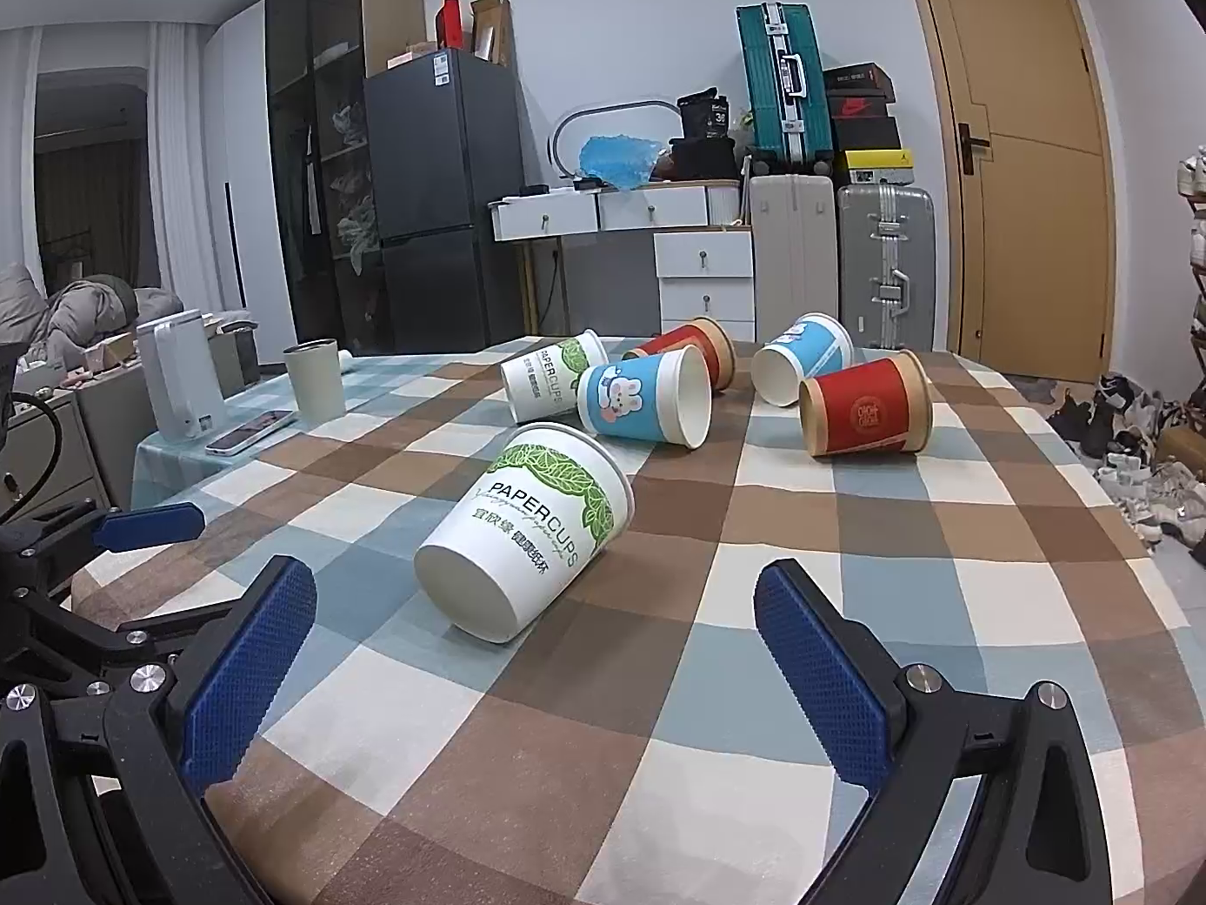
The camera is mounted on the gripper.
Query: Passing an item from the spot of the cup located at column 556, row 497 to the spot of the phone located at column 276, row 418, which image direction does it move: right or left?
Result: left
Query: Advising a photographer using on-camera flash on two matching objects: which risks being underexposed, the cup located at column 556, row 497 or the phone located at column 276, row 418?
Result: the phone
Query: Hit the phone located at column 276, row 418 from its right side, as seen in the image: would it move toward the picture's middle?
Result: no
Query: In a pixel editor, which arrow, right or left, would you hold to drag a marker placed on the cup located at column 556, row 497 over to the white appliance located at column 179, row 371?
Result: left
Query: Does `assert z(the phone located at column 276, row 418) <= z(the cup located at column 556, row 497)` pass, with z the distance along the camera's optical axis?
Result: no
Query: To put the white appliance located at column 179, row 371 at the image centre by turning the camera, should the camera turn left or right?
Result: left
